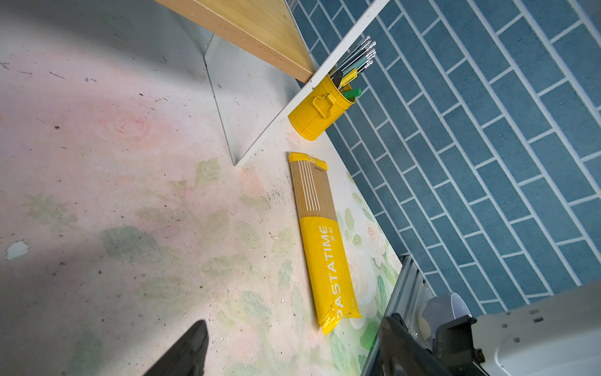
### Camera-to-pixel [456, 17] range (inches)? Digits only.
16.4

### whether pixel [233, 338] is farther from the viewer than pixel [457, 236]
No

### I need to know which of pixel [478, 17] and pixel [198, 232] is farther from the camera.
pixel [478, 17]

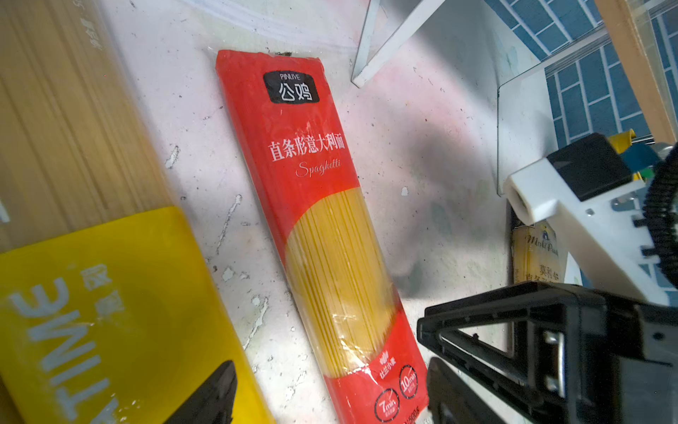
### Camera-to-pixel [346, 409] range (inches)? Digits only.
6.0

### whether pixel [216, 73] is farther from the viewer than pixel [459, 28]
No

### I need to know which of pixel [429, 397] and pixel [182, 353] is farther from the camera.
pixel [182, 353]

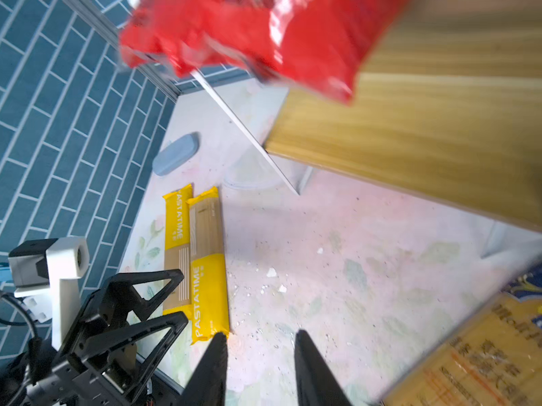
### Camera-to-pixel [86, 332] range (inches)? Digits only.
7.4

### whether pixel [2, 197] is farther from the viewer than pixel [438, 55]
Yes

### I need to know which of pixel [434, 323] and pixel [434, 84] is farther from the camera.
pixel [434, 323]

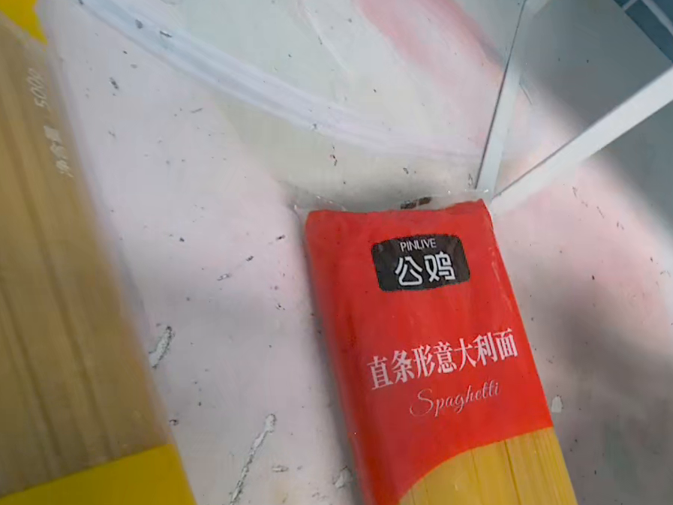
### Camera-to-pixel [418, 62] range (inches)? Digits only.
12.9

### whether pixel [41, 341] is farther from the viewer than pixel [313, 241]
No

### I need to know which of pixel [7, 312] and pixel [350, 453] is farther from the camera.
pixel [350, 453]

